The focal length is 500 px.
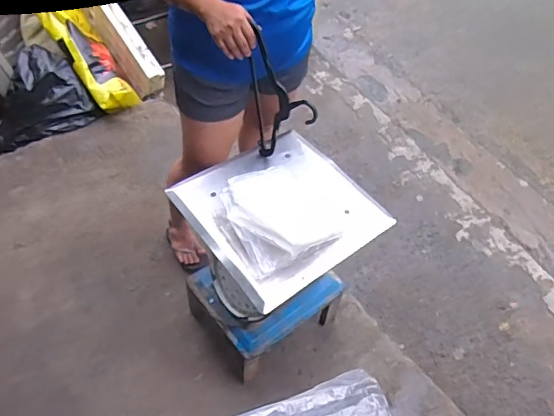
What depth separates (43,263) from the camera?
1.560 meters

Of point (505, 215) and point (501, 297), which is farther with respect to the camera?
point (505, 215)

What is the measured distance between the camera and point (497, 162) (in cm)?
220.4

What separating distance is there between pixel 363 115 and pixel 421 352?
3.827 feet

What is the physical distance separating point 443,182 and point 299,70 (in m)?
1.067

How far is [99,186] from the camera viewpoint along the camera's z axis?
1756 millimetres

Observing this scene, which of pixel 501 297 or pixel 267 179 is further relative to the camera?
pixel 501 297

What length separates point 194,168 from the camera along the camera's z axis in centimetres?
133.3

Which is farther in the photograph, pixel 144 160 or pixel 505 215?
pixel 505 215

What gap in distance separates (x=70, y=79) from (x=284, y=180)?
3.963ft

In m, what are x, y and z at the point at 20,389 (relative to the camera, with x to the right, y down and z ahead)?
(-0.654, 0.462, 1.270)

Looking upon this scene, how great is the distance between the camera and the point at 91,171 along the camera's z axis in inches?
70.70

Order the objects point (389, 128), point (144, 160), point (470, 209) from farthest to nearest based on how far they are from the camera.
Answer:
point (389, 128) > point (470, 209) > point (144, 160)

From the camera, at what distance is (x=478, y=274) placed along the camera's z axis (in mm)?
1841

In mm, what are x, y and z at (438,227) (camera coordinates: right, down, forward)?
(639, 75, 1963)

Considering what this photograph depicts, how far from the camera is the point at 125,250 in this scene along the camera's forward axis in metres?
1.619

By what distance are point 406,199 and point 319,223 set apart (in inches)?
41.21

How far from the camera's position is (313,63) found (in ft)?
8.543

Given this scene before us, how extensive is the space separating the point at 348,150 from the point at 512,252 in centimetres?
75.6

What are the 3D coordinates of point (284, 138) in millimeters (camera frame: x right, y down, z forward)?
(18, -176, 1260)

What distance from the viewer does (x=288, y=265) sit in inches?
40.23

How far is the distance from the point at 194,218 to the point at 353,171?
120.6cm

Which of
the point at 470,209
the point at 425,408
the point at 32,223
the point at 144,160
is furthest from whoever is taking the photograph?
the point at 470,209
